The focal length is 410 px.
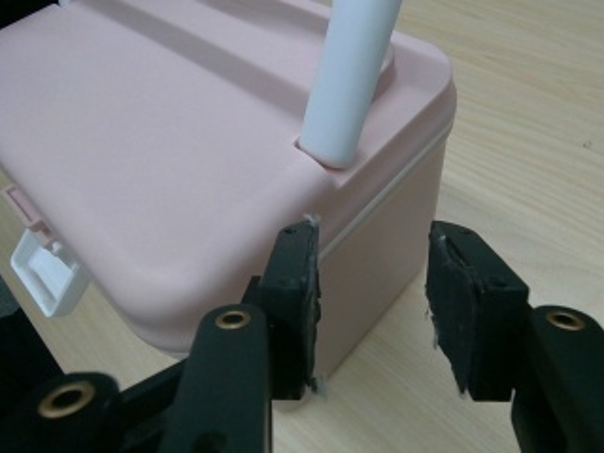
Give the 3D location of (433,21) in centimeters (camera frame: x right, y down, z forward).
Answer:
(13.9, -21.7, 42.3)

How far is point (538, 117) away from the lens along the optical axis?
1.055 ft

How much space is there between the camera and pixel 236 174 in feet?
0.442

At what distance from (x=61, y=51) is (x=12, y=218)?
23.3cm

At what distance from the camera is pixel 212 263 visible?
0.394 feet

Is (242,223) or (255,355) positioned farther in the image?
(242,223)

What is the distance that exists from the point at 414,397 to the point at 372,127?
162mm

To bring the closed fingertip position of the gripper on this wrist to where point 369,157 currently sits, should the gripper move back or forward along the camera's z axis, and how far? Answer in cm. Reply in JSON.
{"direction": "forward", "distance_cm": 2.9}

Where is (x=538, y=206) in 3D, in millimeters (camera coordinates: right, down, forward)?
(169, -14, 278)

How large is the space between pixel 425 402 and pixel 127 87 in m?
0.217

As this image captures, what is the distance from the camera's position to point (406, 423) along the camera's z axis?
0.732 ft

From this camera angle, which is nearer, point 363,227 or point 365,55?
point 365,55

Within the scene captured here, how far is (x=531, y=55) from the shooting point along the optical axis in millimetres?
364

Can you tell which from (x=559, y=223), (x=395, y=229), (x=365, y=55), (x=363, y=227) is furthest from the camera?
(x=559, y=223)

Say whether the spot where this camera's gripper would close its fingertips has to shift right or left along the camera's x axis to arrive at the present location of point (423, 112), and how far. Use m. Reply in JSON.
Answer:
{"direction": "right", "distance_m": 0.027}

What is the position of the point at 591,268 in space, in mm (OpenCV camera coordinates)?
(185, 27, 246)

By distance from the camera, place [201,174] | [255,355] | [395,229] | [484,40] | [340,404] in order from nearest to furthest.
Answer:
1. [255,355]
2. [201,174]
3. [395,229]
4. [340,404]
5. [484,40]

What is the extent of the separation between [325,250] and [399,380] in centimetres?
13.2

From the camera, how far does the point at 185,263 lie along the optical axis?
0.120m

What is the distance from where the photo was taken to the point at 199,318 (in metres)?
0.121

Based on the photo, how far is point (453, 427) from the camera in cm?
21.7

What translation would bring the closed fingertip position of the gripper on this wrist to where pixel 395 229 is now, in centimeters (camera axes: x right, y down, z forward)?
(2.5, -0.5, 7.9)

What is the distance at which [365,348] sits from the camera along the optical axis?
25.1cm

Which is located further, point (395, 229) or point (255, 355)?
point (395, 229)

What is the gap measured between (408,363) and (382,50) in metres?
0.186

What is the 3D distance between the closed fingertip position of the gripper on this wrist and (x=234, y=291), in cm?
4.2

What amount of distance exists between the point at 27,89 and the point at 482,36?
386 millimetres
